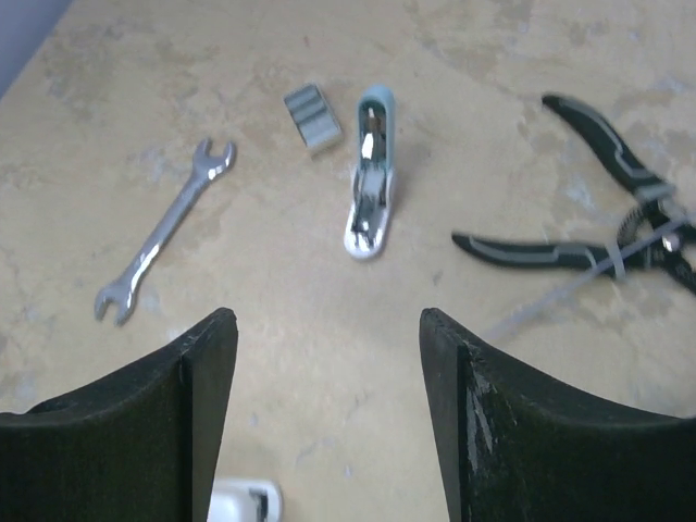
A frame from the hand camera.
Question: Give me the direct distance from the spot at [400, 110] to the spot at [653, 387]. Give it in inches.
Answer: 9.8 in.

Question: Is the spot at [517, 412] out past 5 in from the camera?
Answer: No.

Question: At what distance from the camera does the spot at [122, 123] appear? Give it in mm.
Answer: 421 mm.

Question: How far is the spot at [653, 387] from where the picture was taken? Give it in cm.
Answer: 27.3 cm.

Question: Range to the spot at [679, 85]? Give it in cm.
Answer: 32.6 cm.

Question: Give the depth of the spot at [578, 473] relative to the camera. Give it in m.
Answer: 0.056 m.

